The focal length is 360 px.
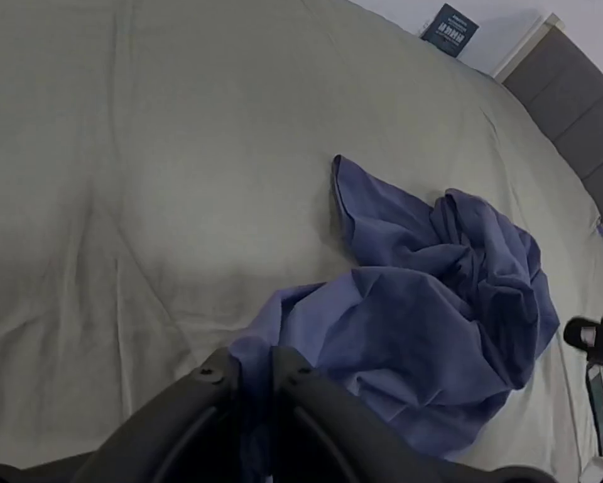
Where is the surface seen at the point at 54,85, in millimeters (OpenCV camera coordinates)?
(-209, -128, 233)

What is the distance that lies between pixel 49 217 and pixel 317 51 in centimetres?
44.3

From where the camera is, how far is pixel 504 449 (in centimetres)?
29.4

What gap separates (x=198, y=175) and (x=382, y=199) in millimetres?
175

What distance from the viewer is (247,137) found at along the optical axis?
316mm

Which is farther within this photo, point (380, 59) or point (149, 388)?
point (380, 59)

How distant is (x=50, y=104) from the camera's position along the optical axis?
0.225 metres

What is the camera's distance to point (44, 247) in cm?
18.3

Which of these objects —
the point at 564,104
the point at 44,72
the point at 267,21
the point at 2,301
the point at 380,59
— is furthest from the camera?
the point at 564,104

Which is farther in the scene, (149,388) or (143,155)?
(143,155)

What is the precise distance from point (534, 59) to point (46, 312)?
138.3 cm

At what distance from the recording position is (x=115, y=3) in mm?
323

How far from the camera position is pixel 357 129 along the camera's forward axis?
0.416m

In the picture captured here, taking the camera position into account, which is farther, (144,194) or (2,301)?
(144,194)

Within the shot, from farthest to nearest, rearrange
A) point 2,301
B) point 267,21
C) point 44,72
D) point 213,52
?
point 267,21, point 213,52, point 44,72, point 2,301

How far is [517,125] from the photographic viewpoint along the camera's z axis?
0.831 meters

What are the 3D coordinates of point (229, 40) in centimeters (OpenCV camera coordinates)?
(-8.5, -24.8, 38.8)

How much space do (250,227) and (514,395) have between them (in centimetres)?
34.0

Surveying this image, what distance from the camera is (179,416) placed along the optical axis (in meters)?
0.070

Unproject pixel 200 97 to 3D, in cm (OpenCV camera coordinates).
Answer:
(-9.5, -13.6, 31.1)

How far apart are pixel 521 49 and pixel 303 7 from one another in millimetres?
916

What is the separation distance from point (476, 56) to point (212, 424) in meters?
1.363

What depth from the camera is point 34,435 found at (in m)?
0.138
